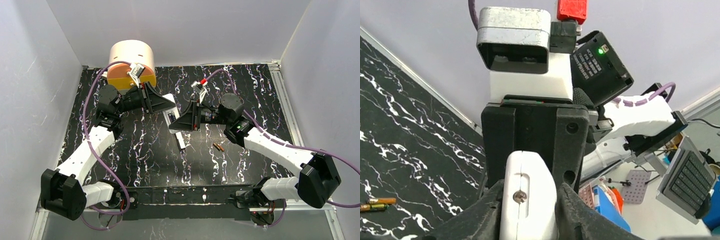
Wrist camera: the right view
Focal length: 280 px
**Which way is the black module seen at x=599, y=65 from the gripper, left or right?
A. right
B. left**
A. right

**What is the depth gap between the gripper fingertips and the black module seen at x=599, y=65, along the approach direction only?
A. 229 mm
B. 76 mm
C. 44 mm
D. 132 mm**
D. 132 mm

